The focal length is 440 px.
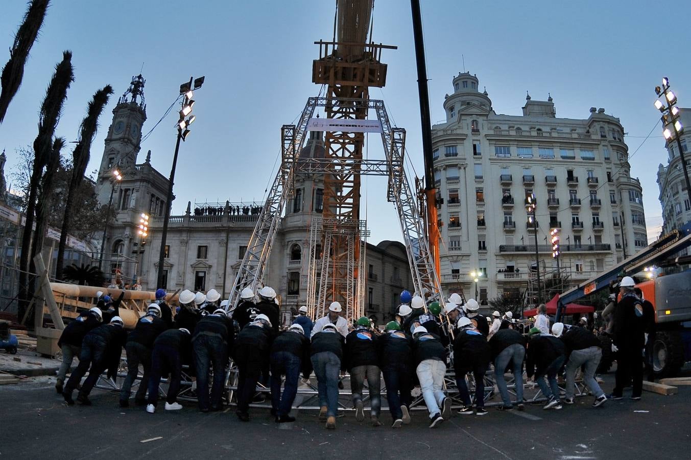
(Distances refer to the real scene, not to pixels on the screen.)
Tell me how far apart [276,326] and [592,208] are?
5336 cm

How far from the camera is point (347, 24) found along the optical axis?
17859mm

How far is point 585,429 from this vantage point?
6.06 metres

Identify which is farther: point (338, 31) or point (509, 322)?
point (338, 31)

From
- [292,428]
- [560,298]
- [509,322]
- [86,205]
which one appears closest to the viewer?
[292,428]

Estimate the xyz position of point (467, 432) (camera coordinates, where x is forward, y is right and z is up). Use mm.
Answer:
(6047, 1670, -2771)

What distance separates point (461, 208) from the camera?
5156cm

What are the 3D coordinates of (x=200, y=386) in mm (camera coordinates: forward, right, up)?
(7258, -2374, -2571)

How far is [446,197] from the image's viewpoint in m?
52.2

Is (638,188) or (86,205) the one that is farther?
(638,188)

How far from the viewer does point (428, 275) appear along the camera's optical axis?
14.2m

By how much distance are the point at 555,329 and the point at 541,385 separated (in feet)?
3.39

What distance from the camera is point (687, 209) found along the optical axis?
179ft

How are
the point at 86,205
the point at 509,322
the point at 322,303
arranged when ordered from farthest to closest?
the point at 86,205, the point at 322,303, the point at 509,322

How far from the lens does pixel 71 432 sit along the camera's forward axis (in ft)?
18.1

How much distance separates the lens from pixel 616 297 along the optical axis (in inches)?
424

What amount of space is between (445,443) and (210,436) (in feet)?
9.64

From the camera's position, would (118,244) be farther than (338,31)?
Yes

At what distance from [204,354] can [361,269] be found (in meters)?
18.7

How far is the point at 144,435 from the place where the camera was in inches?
218

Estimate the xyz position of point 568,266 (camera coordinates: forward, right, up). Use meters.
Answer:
(48.84, 24.67, -3.98)

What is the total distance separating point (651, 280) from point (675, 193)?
58.7 m

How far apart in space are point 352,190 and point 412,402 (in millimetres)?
16396
